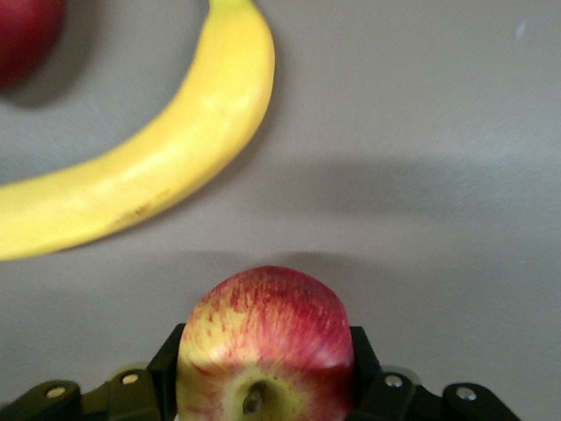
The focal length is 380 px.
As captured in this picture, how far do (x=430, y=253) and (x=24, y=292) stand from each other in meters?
0.224

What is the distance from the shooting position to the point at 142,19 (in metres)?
0.195

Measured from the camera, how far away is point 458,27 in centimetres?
19.2

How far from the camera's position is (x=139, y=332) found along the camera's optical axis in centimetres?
21.0

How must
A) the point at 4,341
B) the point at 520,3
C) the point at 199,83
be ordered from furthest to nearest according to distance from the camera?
the point at 4,341
the point at 520,3
the point at 199,83

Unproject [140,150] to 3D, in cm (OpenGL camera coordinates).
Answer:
(-6.0, 2.6, -16.5)

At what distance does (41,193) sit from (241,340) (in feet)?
0.372

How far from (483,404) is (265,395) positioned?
0.068 metres

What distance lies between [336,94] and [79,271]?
16.8 cm

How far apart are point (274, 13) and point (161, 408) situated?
0.184 m

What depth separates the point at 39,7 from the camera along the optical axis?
0.525 ft

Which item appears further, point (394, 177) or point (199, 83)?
point (394, 177)

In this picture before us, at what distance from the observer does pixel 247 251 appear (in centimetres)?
20.5

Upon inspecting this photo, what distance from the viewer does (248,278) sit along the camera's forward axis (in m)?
0.148

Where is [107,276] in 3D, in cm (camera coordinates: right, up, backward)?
(-9.5, -3.6, -20.7)

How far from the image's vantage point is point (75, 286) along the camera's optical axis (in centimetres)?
20.8

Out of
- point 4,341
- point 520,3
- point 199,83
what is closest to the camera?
point 199,83

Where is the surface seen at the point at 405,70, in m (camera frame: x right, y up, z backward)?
(0.066, 0.074, -0.195)

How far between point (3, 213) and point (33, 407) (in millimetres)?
102

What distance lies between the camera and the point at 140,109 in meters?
0.199

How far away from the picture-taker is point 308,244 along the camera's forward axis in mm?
204

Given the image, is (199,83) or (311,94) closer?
(199,83)
